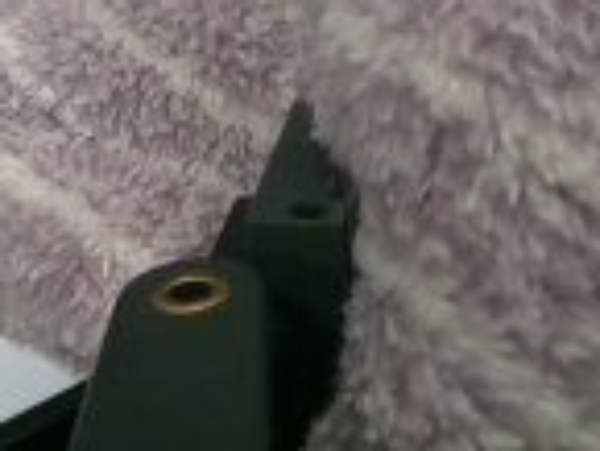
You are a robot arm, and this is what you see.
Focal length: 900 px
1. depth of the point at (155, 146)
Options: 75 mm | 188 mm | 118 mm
118 mm
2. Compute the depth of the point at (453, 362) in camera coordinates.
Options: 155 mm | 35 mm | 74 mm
74 mm
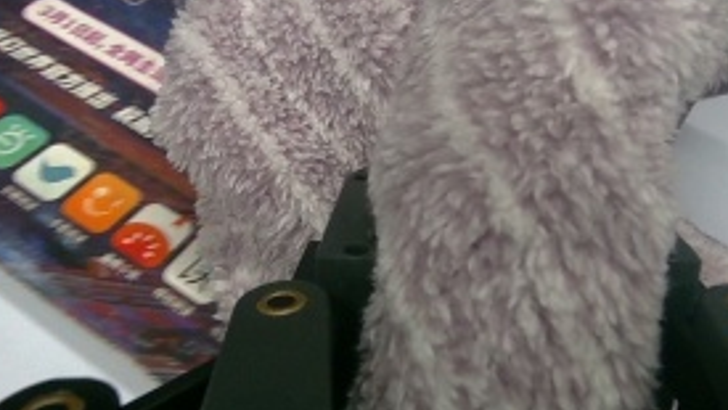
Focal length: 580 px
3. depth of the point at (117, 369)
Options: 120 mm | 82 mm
120 mm
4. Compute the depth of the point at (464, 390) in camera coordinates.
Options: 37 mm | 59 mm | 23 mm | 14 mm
59 mm
